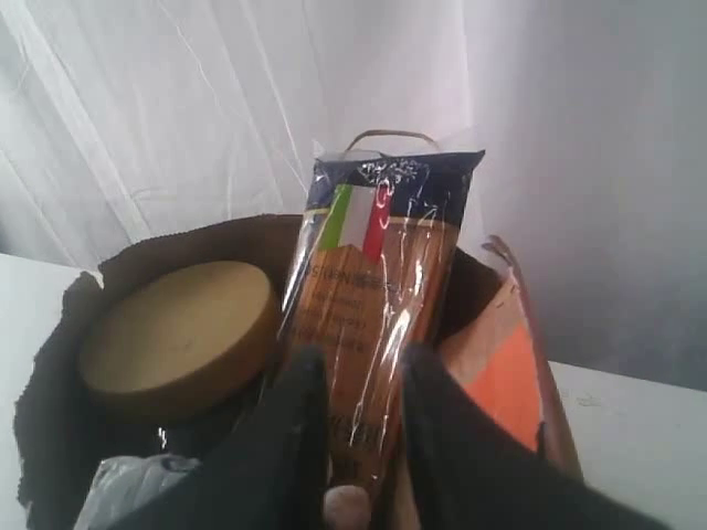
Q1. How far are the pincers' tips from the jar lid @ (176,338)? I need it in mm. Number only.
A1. 151

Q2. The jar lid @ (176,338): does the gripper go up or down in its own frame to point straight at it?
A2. down

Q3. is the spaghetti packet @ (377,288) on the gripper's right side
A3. yes

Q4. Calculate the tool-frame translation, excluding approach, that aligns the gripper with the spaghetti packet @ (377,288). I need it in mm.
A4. 11 right and 30 down

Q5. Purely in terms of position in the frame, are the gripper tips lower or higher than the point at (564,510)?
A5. higher

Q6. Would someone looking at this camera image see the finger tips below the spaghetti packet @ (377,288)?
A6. yes

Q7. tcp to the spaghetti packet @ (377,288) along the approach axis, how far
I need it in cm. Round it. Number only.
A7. 12

